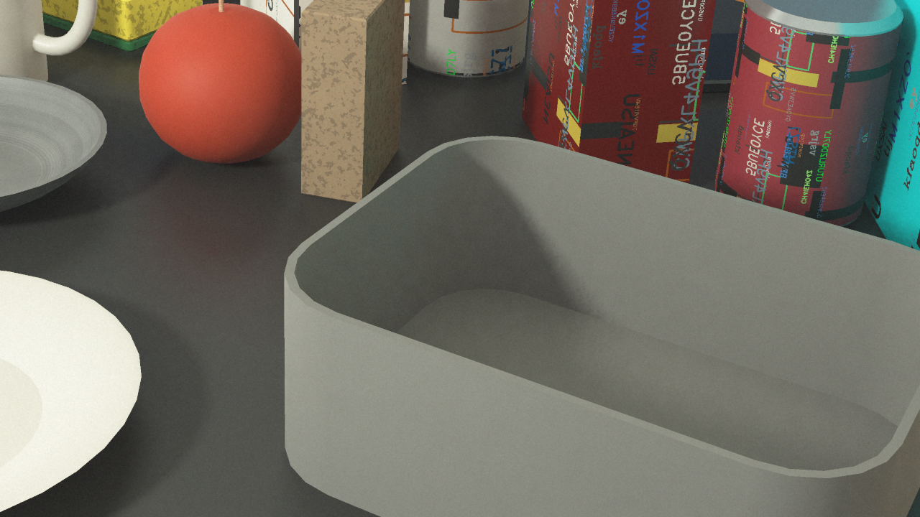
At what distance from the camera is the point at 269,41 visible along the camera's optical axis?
729mm

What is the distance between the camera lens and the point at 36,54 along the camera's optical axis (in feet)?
2.681

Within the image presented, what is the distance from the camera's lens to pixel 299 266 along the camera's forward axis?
1.765ft

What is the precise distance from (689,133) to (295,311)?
29.9 cm

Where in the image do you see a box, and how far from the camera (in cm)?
(350, 95), 70.6 cm

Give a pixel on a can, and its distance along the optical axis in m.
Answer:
(808, 104), 0.694 m

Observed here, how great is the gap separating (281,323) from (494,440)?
0.175m

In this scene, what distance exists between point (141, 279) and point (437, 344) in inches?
5.47

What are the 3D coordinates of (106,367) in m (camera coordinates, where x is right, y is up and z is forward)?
(-0.136, -0.042, 0.577)

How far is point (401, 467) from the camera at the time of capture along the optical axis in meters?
0.517

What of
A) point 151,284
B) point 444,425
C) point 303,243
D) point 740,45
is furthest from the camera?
point 740,45

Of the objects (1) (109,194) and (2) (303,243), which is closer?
(2) (303,243)

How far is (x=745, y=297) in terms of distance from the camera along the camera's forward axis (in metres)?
0.609

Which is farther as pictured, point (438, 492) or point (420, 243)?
point (420, 243)

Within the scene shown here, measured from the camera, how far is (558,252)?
0.644m

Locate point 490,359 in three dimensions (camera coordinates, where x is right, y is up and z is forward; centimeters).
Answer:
(1.3, -4.2, 61.7)

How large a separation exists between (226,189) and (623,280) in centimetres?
21.8

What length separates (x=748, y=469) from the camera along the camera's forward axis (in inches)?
17.54

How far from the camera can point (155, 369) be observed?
0.603 metres
